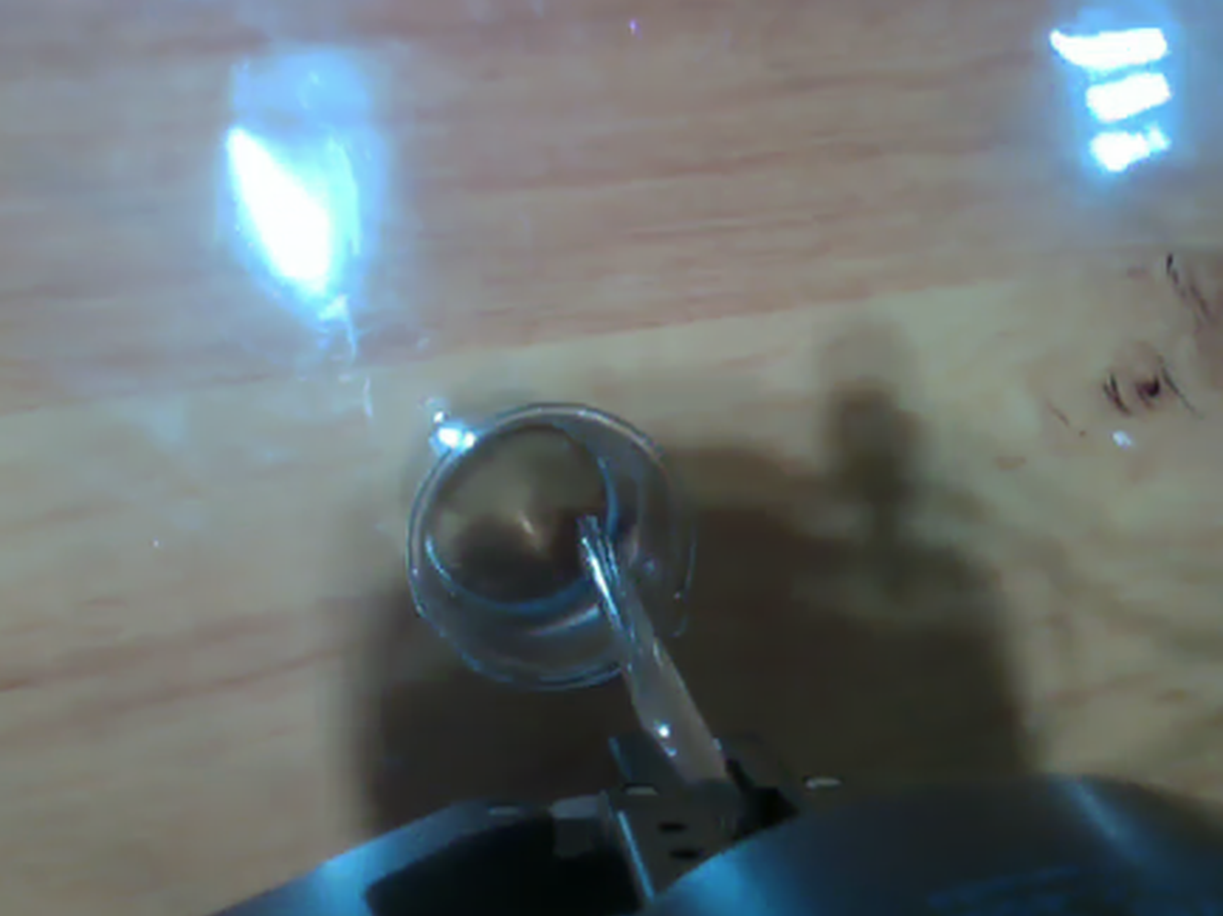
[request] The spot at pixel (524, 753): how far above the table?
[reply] It's 0.000 meters up.
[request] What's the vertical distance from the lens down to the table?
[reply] The camera is at 0.394 meters.
